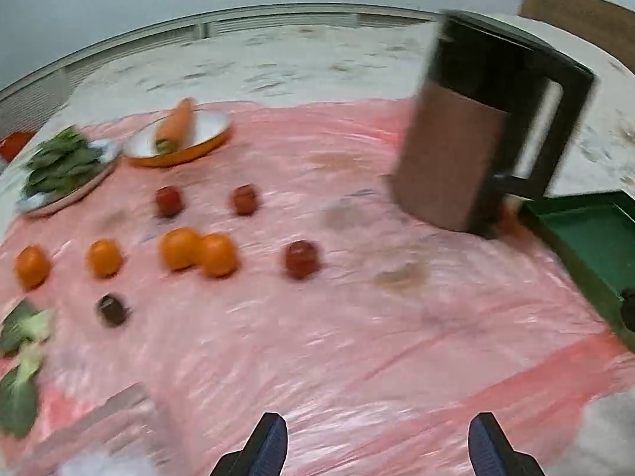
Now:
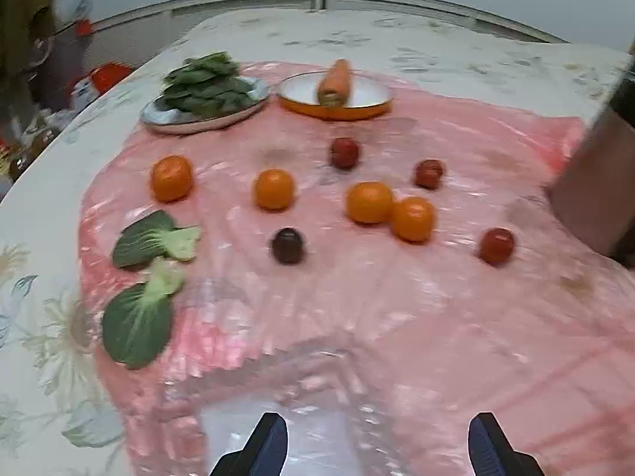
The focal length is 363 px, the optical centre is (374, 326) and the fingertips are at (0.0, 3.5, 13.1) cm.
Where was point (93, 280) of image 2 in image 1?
out of view
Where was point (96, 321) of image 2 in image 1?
out of view
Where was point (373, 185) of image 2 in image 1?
[179, 231]
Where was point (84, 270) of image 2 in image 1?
out of view
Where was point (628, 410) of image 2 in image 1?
[459, 408]
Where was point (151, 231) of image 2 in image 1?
[18, 320]
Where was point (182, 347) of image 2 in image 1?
[45, 415]
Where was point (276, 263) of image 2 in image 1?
[105, 327]
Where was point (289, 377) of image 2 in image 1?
[111, 429]
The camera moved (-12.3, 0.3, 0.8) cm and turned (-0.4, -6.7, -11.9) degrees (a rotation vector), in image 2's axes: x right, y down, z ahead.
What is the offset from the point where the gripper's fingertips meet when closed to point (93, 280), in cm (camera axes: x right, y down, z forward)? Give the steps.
In image 1: out of view, so can't triangulate
Estimated depth ≈ 22.3 cm
Right of the camera ≈ -22.4 cm
Down from the camera ≈ -3.7 cm
Offset = (right, down, depth) − fingertips = (-22.4, -3.7, 22.3) − (0.0, 3.5, 13.1) = (-22.4, -7.2, 9.2) cm
Between the fingers? no
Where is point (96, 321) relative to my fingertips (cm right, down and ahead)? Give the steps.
In image 1: out of view, so can't triangulate
Estimated depth ≈ 21.0 cm
Right of the camera ≈ -20.5 cm
Down from the camera ≈ -0.4 cm
Offset = (right, down, depth) − fingertips = (-20.5, -0.4, 21.0) − (0.0, 3.5, 13.1) = (-20.5, -3.9, 7.9) cm
Between the fingers? no
